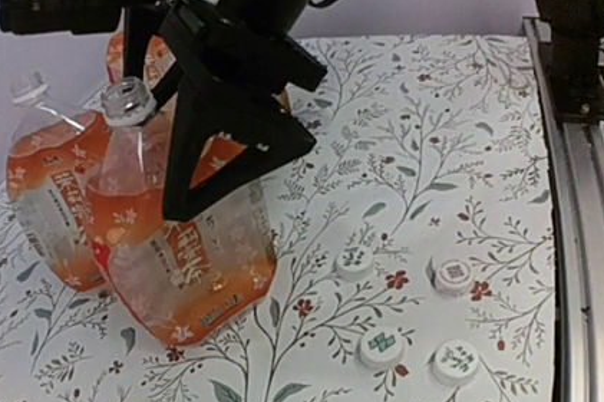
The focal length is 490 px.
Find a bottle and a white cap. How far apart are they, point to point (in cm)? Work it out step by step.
Bottle: at (185, 274), depth ≈ 31.1 cm
White cap: at (382, 345), depth ≈ 30.5 cm
Difference across the image ≈ 13.5 cm
Depth difference = 31.1 - 30.5 = 0.6 cm
Total distance = √(difference across the image² + depth difference²) = √(13.5² + 0.6²) = 13.5 cm
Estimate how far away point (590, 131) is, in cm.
42.5
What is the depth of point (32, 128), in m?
0.344
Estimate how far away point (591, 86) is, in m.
0.458
